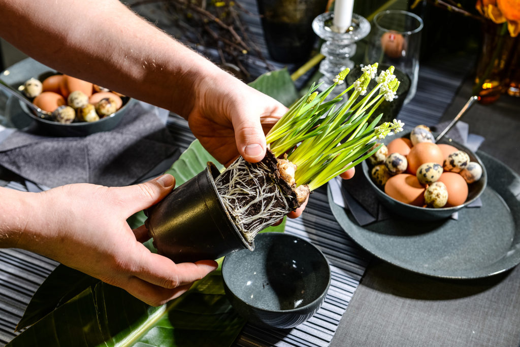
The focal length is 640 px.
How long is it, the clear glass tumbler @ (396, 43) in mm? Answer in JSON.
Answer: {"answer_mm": 117}
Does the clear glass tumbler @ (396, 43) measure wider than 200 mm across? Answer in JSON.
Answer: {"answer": false}
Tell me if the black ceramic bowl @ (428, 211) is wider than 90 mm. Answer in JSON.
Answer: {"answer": true}
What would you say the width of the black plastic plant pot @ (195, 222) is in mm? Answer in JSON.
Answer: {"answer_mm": 93}
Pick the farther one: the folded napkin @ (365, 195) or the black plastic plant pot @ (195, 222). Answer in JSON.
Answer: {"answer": "folded napkin"}
